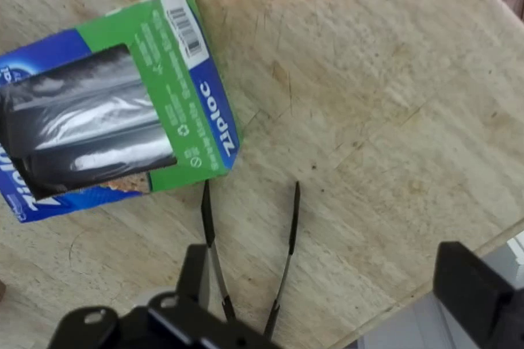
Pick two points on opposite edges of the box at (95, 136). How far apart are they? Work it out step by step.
Actual size ≈ 12.6 cm
Opposite edges: (61, 32), (117, 200)
Size in pixels = √((117 - 61)² + (200 - 32)²) = 177 px
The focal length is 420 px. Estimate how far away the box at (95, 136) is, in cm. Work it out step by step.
Depth = focal length × actual size / size in pixels = 420 × 12.6 / 177 = 29.9 cm
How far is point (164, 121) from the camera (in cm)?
29.7
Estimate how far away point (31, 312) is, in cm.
54.2
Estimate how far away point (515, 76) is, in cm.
31.8
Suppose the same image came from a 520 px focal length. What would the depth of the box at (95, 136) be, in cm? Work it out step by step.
Depth = focal length × actual size / size in pixels = 520 × 12.6 / 177 = 37.0 cm
